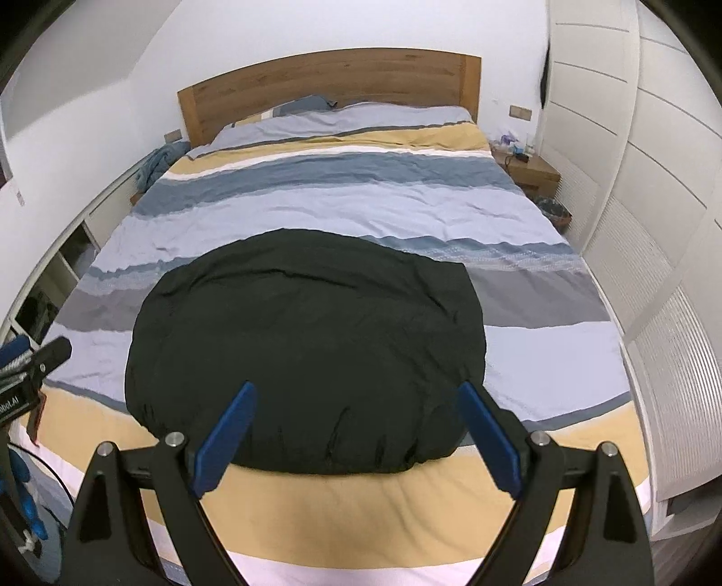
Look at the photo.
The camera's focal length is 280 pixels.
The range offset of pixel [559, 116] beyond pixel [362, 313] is 64 cm.
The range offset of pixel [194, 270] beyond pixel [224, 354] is 13 cm.
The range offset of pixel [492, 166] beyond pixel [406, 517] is 66 cm.
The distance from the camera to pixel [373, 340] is 32 cm.
